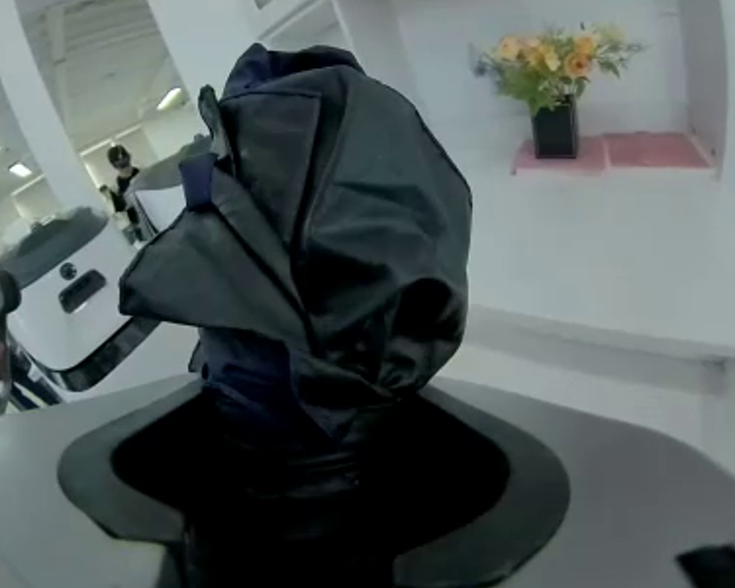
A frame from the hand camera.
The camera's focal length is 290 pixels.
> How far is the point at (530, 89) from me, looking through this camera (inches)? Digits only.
16.9
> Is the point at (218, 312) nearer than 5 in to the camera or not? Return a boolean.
true
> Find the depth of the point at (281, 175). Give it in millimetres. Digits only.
76
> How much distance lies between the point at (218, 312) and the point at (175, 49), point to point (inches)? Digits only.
77.6
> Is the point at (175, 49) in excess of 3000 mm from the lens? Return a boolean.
false
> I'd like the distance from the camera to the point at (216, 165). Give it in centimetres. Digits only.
7.5
